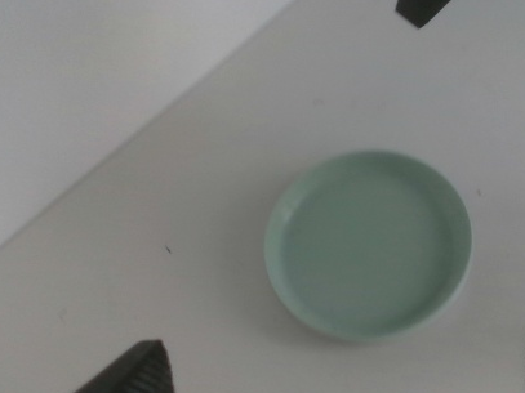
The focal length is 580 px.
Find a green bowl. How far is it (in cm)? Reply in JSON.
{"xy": [369, 242], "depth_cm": 55.3}
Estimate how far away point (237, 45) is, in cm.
69.9
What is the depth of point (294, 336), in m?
0.517
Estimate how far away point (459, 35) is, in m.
0.685
